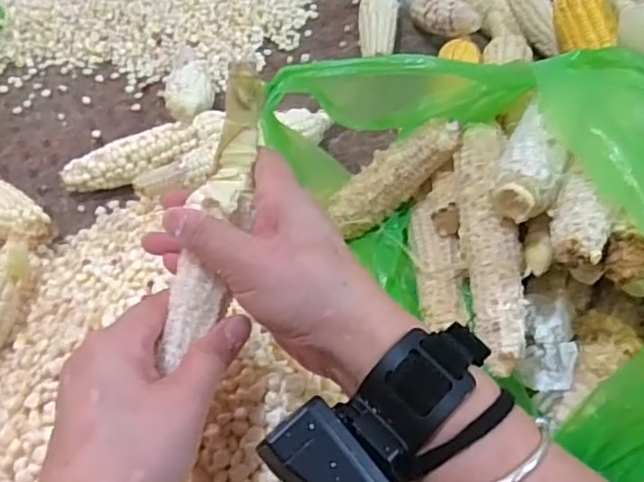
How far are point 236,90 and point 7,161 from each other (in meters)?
0.44

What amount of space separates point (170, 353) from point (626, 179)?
25.4 cm

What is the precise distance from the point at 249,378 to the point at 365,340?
0.367 feet

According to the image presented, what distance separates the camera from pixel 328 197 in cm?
46.3

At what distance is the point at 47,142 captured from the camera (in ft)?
2.21

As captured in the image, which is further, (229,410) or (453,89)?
(453,89)

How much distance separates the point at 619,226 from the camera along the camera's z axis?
1.092 feet

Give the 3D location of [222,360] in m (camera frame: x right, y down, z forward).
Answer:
(-0.049, 0.059, 0.308)

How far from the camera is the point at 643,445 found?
32.2 centimetres

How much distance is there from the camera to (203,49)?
773 mm

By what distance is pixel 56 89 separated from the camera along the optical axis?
29.30 inches

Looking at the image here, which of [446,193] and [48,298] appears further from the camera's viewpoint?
[48,298]

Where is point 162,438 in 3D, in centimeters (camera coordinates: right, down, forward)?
(-6.7, 8.3, 26.3)

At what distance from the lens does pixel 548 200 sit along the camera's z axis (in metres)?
0.35

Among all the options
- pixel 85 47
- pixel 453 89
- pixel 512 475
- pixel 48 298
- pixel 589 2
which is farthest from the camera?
pixel 85 47

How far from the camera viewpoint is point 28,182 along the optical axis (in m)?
0.62

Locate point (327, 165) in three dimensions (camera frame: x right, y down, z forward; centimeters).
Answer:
(0.4, -5.6, 45.7)

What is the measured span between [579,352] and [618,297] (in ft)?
0.15

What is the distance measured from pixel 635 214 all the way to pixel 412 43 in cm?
49.8

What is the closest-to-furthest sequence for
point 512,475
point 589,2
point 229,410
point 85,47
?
point 512,475
point 229,410
point 589,2
point 85,47

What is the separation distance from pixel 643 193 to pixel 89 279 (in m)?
0.39

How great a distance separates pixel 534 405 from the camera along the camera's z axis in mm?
366

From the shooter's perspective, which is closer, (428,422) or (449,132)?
(428,422)
